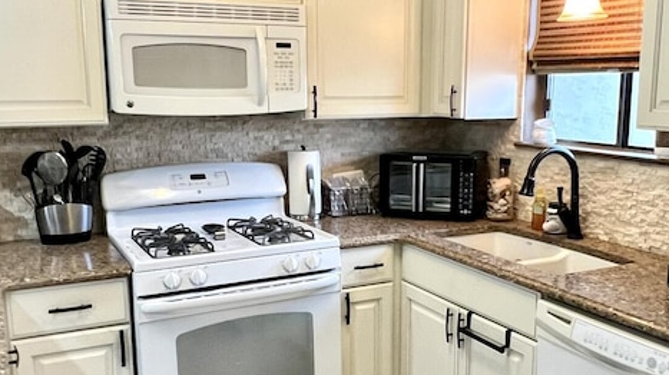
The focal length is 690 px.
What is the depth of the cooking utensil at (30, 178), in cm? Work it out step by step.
Endpoints: (33, 152), (33, 207)
Actual span ≈ 20.7 cm
Span in pixels = 207 - 152 = 55 px
Depth = focal length * actual span / span in pixels = 690 * 20.7 / 55 = 259.7 cm
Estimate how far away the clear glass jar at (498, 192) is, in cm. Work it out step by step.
Endpoints: (503, 156), (499, 221)
Actual span ≈ 28.8 cm
Span in pixels = sqrt((503 - 499)^2 + (221 - 156)^2) = 65 px
Depth = focal length * actual span / span in pixels = 690 * 28.8 / 65 = 305.7 cm
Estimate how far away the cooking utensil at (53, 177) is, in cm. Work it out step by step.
Endpoints: (51, 150), (51, 203)
Actual span ≈ 20.2 cm
Span in pixels = 203 - 150 = 53 px
Depth = focal length * actual span / span in pixels = 690 * 20.2 / 53 = 263.0 cm
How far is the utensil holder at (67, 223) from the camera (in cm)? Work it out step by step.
Endpoints: (36, 222), (93, 222)
Actual span ≈ 21.8 cm
Span in pixels = 93 - 36 = 57 px
Depth = focal length * actual span / span in pixels = 690 * 21.8 / 57 = 263.9 cm
